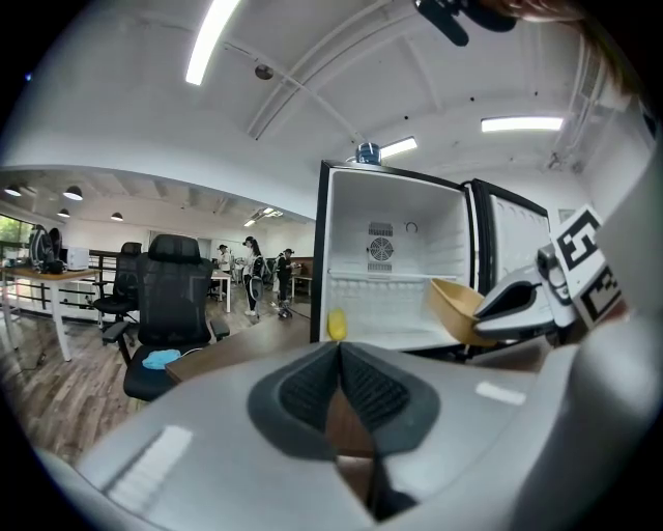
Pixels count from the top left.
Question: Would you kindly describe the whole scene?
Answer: A wide-angle view from a gripper shows an open white-lined fridge with a dark outer edge, holding a yellow object, and a second gripper on the right holding a tan container. Behind it is a large room with a wood-look floor, black office chairs, desks and a few people in the distance. Bright strip lights hang from the white ceiling.

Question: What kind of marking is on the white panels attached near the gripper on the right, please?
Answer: Black-and-white square marker patterns

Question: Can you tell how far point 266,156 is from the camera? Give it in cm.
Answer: 259.9

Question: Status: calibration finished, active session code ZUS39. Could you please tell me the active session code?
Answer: ZUS39

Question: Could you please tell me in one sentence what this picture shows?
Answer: A gripper faces an open, mostly empty small fridge with a yellow object inside, while another gripper holds a tan container in an office-like room.

